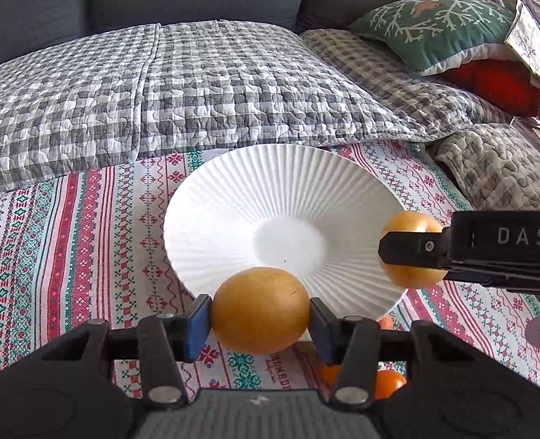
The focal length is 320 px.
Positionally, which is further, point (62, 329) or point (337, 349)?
point (62, 329)

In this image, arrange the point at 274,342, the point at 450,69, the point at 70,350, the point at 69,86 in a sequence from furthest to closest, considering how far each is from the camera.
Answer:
the point at 450,69
the point at 69,86
the point at 274,342
the point at 70,350

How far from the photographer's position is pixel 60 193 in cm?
30.8

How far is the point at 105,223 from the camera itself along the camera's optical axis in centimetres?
28.6

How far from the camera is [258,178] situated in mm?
317

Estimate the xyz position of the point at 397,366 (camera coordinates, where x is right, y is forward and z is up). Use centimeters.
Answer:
(10.4, 22.0, -11.7)

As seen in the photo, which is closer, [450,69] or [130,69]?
[130,69]

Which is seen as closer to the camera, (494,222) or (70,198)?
(494,222)

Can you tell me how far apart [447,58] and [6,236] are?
2.290ft

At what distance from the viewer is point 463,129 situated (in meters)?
0.402

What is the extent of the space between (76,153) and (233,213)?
207 mm

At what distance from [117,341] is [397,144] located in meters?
0.445

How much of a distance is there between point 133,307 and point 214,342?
0.231 feet

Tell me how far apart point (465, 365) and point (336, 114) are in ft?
1.237

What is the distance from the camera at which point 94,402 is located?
0.050 meters

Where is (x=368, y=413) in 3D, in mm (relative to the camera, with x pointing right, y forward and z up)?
(21, 55, -40)

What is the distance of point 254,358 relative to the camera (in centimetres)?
22.0

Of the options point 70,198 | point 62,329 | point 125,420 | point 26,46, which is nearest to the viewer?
point 125,420

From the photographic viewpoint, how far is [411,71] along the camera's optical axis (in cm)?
52.4

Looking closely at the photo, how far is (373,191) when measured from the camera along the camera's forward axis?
30.3 cm

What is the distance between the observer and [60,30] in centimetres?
57.9

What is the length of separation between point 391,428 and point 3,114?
0.517 m

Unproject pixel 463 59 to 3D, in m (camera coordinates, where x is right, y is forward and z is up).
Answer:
(0.356, 0.444, 0.295)
